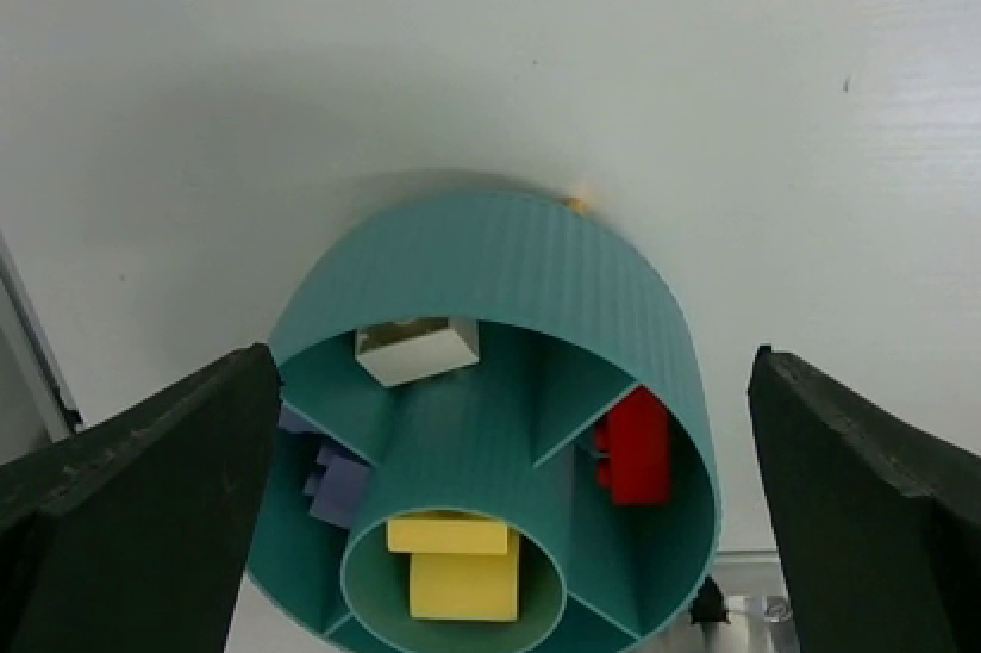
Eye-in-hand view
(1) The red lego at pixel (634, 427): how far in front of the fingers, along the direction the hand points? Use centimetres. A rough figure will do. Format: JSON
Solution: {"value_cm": 7}
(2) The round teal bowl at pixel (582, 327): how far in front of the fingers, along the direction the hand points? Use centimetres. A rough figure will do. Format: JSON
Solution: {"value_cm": 6}
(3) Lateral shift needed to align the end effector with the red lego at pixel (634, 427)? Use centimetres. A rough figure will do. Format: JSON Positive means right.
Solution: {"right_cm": 3}
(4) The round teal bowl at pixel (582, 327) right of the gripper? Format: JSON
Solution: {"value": true}
